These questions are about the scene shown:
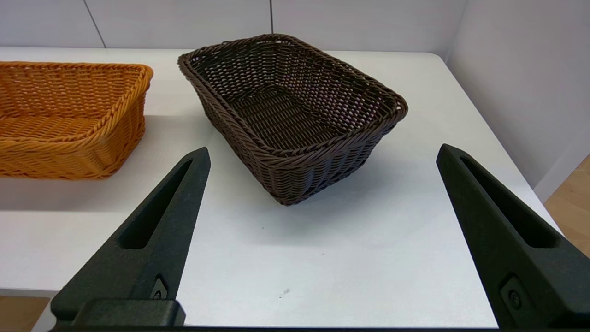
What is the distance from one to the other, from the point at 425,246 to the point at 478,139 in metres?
0.218

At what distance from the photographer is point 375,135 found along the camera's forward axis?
0.999ft

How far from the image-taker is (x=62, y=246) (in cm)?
30.3

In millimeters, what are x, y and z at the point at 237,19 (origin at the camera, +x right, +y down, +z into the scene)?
(-119, -306, 607)

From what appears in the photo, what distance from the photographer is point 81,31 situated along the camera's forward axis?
641mm

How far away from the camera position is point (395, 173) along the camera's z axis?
0.376 metres

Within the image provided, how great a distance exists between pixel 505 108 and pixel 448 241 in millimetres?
282

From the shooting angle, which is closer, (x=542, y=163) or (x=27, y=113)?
(x=542, y=163)

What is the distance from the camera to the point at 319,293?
0.876 ft

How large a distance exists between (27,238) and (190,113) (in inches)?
10.20

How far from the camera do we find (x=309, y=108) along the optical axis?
462mm

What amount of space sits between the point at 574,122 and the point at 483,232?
371 mm

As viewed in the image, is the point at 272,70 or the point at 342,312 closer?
the point at 342,312

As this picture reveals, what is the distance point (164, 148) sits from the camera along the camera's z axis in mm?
416

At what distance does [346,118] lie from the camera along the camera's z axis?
0.408 meters

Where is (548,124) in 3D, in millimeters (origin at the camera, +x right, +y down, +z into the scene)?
(323, -56, 377)

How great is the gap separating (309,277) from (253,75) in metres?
0.347

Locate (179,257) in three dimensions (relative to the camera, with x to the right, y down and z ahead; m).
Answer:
(-0.035, 0.027, 0.091)

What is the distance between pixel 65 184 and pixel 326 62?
0.374m

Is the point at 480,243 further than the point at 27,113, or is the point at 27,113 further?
the point at 27,113

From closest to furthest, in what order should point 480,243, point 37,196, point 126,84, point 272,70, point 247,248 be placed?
point 480,243
point 247,248
point 37,196
point 126,84
point 272,70

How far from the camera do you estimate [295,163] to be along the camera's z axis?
0.873ft

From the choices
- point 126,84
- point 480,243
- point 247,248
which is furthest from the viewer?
point 126,84
